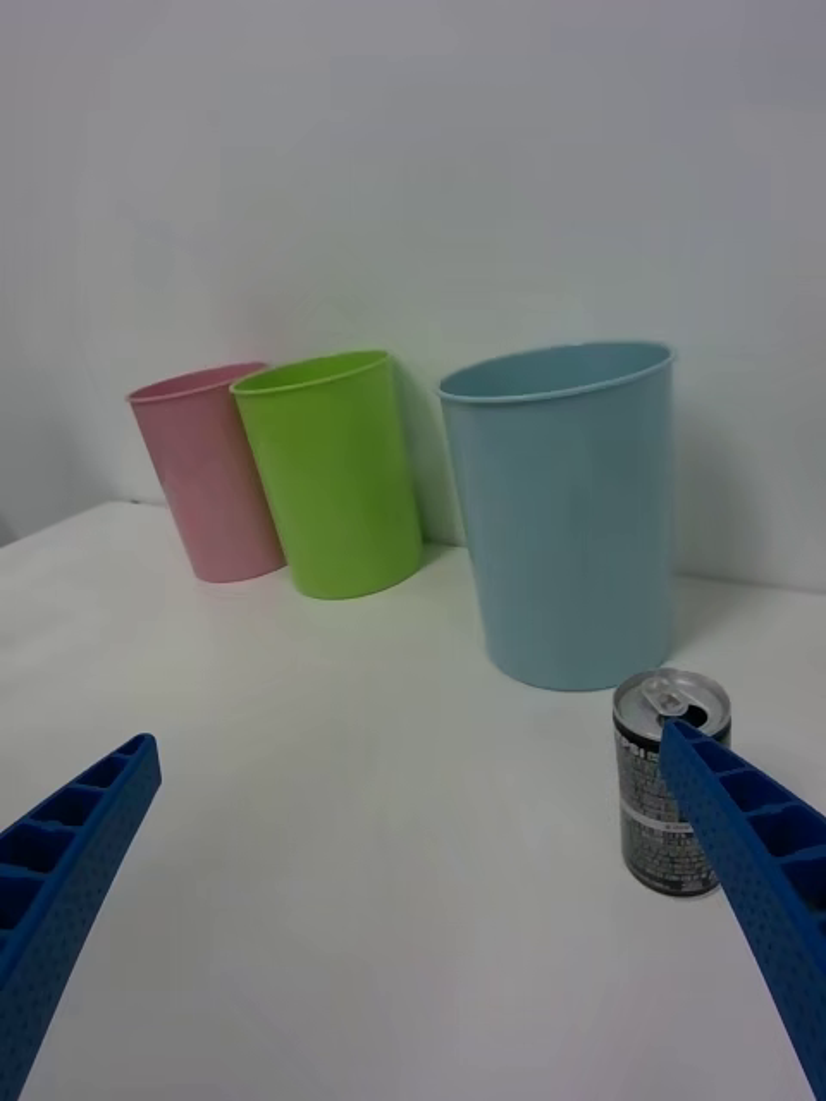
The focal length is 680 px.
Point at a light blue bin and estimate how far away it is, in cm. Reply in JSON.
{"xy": [567, 487], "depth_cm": 42.7}
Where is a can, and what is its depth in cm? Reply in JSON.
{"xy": [654, 838], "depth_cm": 31.9}
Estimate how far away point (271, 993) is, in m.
0.328
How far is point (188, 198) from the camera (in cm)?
77.5
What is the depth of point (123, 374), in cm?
100.8
